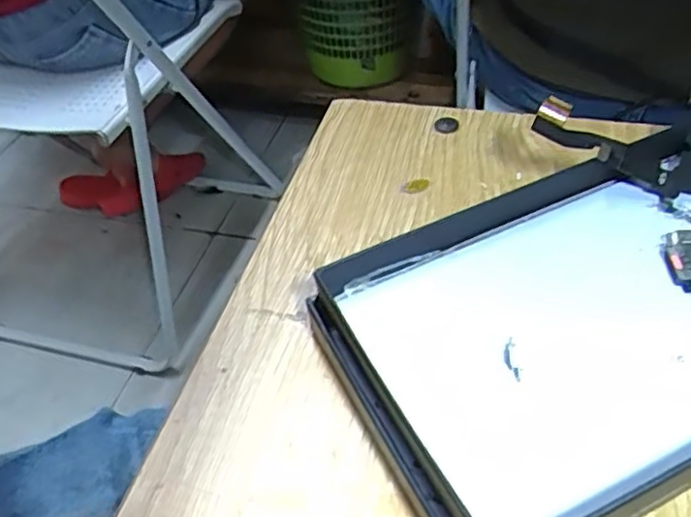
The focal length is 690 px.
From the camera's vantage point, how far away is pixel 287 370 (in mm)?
213

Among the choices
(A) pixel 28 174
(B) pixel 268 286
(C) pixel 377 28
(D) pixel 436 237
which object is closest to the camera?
(D) pixel 436 237

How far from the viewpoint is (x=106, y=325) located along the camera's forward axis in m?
1.39

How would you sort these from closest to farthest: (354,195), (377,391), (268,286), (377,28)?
(377,391)
(268,286)
(354,195)
(377,28)

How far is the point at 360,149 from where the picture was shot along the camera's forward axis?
29.0cm

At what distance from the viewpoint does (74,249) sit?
4.678 feet

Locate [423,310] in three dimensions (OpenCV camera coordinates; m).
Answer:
(0.025, 0.016, 0.218)

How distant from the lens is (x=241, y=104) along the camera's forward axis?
160.9cm

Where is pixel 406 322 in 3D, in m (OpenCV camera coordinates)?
(0.019, 0.020, 0.219)

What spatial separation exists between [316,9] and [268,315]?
1211mm

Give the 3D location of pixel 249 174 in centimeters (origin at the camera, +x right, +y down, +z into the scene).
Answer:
(-19.8, -17.3, 143.3)

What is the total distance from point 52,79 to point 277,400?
89.6 cm

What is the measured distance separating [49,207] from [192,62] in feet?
1.49

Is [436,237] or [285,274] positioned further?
[285,274]

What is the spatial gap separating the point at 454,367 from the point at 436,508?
75 mm

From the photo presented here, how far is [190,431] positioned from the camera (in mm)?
201

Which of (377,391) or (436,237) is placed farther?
(436,237)

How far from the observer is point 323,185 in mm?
276

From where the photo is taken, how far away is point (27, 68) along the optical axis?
0.97 metres

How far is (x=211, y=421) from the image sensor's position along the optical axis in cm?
20.3

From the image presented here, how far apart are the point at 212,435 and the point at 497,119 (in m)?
0.18

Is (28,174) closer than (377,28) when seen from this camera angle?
No

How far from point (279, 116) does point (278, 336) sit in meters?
1.39
